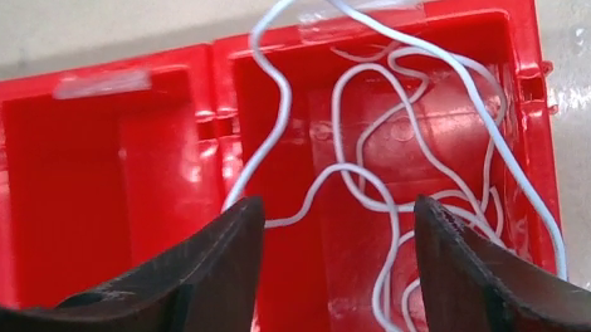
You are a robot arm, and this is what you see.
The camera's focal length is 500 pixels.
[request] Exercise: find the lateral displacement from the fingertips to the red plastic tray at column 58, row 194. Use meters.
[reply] 0.144 m left
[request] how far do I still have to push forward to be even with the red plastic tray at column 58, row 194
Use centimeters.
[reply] about 6.0 cm
